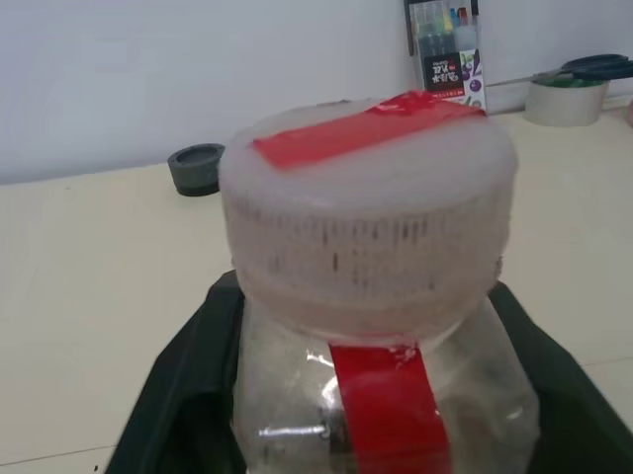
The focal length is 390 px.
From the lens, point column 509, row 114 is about 55.7 cm away.
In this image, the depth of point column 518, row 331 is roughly 7.3 cm.
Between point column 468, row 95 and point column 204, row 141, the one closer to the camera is point column 468, row 95.
